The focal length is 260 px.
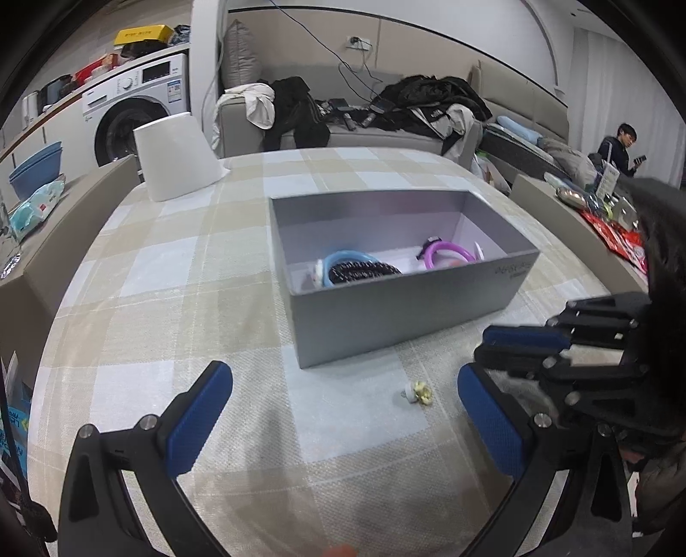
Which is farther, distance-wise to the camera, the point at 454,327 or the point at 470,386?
the point at 454,327

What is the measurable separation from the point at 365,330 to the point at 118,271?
24.9cm

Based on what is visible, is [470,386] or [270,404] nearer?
[470,386]

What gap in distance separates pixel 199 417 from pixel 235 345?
0.278 feet

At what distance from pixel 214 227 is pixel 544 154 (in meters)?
2.04

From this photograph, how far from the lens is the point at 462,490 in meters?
0.10

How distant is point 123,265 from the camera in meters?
0.20

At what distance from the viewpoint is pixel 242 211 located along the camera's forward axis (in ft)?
0.92

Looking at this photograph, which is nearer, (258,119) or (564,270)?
(564,270)

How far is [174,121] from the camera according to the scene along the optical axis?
0.803ft

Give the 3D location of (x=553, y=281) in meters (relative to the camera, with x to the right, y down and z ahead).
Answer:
(0.247, -0.012, 0.237)

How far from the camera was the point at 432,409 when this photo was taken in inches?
5.38

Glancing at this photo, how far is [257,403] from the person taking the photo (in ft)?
0.43

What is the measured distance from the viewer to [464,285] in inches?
5.74

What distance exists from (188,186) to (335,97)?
4.758ft

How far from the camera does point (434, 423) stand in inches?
5.13

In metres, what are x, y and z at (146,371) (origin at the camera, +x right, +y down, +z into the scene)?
(-0.130, 0.052, 0.133)

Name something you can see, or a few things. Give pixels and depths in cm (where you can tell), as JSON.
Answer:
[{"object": "box", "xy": [407, 313], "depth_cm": 14.5}, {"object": "blue ring", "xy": [343, 258]}, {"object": "white upturned cup", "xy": [176, 163], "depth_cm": 27.9}]
